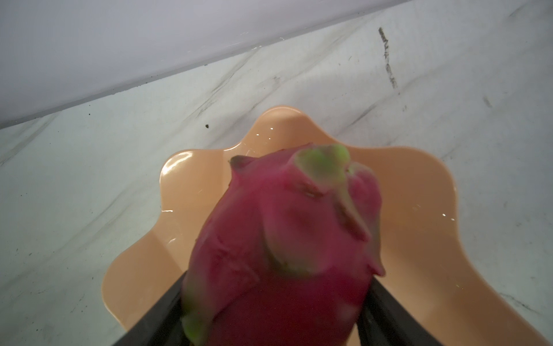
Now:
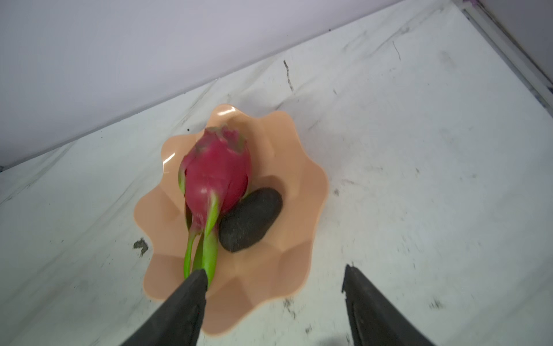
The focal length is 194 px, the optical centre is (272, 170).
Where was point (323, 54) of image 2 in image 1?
[462, 24]
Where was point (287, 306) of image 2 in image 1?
out of view
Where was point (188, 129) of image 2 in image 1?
[208, 125]
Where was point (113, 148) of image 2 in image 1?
[103, 132]
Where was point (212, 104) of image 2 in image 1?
[248, 89]
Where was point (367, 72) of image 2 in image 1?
out of view
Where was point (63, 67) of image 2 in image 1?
out of view
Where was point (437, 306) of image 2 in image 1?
out of view
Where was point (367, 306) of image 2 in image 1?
on the gripper
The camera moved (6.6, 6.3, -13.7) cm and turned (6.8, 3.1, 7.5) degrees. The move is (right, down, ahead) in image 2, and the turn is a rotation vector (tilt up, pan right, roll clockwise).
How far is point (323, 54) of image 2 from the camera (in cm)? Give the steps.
Same point in image 1: (462, 24)
Lens distortion: small, but non-square pixels can throw off triangulation
Depth ≈ 35.3 cm
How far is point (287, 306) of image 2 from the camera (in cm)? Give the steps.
Same point in image 1: out of view, so can't triangulate
Depth ≈ 24.1 cm
